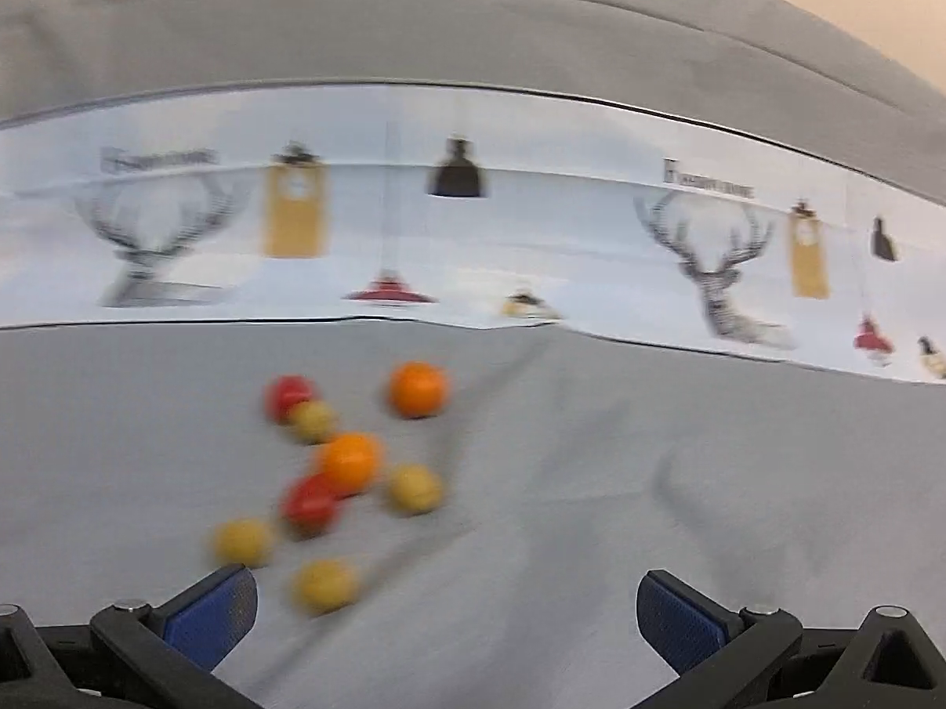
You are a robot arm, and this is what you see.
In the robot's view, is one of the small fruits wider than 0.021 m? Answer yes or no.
yes
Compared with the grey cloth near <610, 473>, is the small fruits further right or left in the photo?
left
